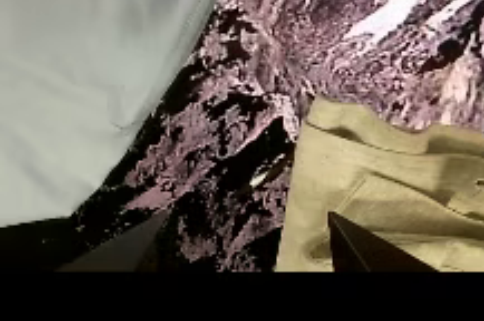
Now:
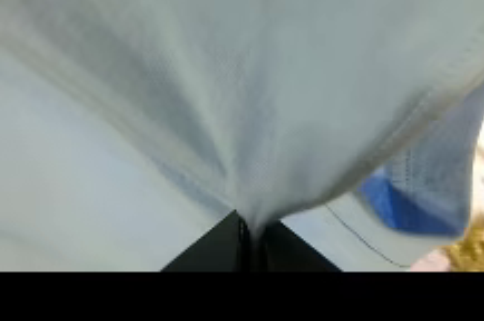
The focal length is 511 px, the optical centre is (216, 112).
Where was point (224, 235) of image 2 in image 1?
on the gripper
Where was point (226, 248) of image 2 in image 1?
on the gripper
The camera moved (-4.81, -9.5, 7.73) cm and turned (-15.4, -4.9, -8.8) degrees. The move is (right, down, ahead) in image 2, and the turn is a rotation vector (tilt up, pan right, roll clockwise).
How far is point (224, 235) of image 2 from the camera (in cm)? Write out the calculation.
Match in image 1: it moves with the camera, so can't triangulate
Depth ≈ 13.8 cm
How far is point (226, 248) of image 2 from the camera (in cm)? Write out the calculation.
Match in image 1: it moves with the camera, so can't triangulate
Depth ≈ 12.7 cm
